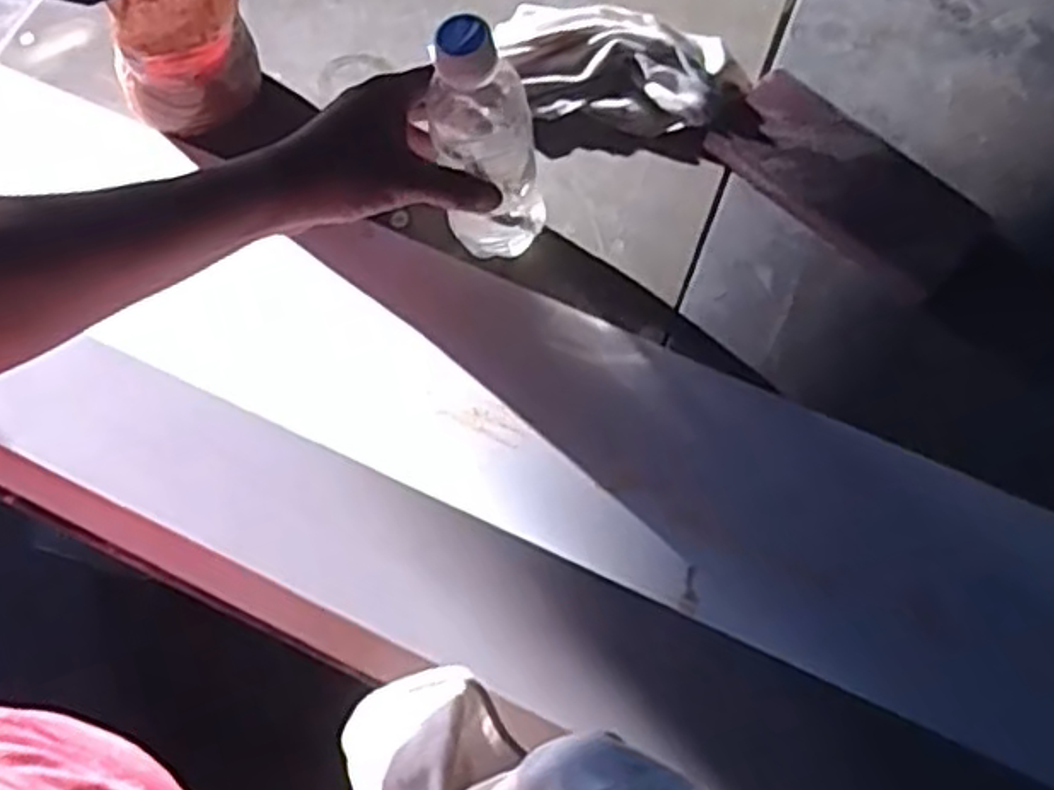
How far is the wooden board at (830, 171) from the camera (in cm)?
65.9
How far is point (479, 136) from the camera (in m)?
0.528
